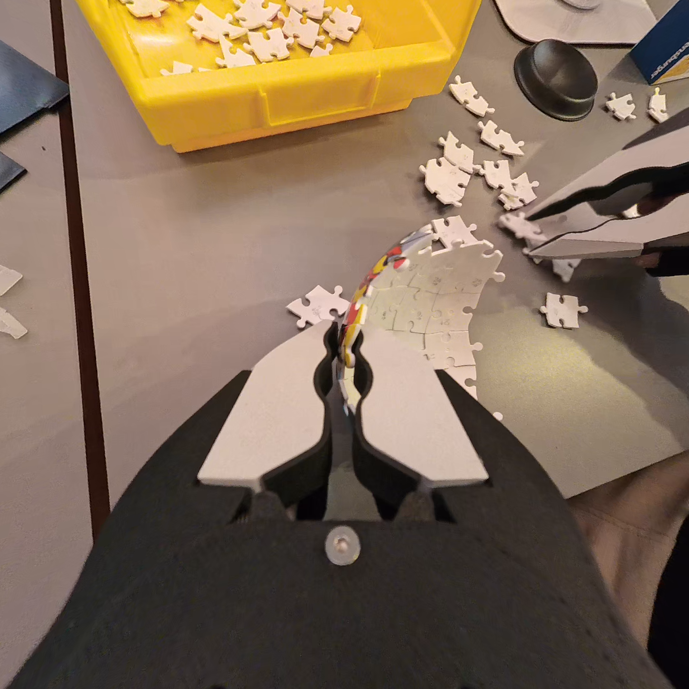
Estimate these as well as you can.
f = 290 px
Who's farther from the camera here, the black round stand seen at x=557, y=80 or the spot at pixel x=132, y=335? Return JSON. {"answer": "black round stand seen at x=557, y=80"}
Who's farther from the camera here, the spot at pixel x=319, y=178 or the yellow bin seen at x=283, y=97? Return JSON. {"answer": "spot at pixel x=319, y=178"}
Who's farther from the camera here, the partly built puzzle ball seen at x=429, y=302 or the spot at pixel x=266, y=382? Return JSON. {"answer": "partly built puzzle ball seen at x=429, y=302"}
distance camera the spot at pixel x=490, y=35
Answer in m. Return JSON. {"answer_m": 0.285}
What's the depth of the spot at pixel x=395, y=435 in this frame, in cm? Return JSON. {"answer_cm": 7.3}
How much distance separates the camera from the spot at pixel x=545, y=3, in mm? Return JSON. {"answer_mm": 308}
